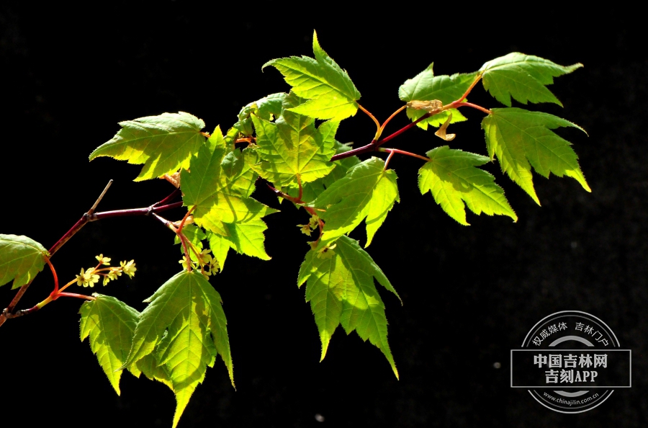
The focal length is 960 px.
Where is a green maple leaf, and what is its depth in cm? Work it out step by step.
Position in the image: (183, 333)
Edge pixels: (175, 425), (185, 271)
Size in the image = sqrt((185 - 175)**2 + (425 - 271)**2) = 154 px
Real size ~ 5.8 cm
Depth = focal length * real size / size in the image = 960 * 5.8 / 154 = 36.2 cm
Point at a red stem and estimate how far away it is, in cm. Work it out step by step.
Position in the image: (404, 153)
Edge pixels: (380, 149), (431, 159)
Size in the image = sqrt((431 - 380)**2 + (159 - 149)**2) = 52 px
Real size ~ 2.0 cm
Depth = focal length * real size / size in the image = 960 * 2.0 / 52 = 36.9 cm
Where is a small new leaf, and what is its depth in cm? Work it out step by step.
Position in the image: (346, 294)
Edge pixels: (316, 251), (397, 376)
Size in the image = sqrt((397 - 316)**2 + (376 - 251)**2) = 149 px
Real size ~ 5.8 cm
Depth = focal length * real size / size in the image = 960 * 5.8 / 149 = 37.4 cm
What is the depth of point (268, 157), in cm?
35.7
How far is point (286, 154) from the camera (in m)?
0.359
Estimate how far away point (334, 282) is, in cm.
37.6
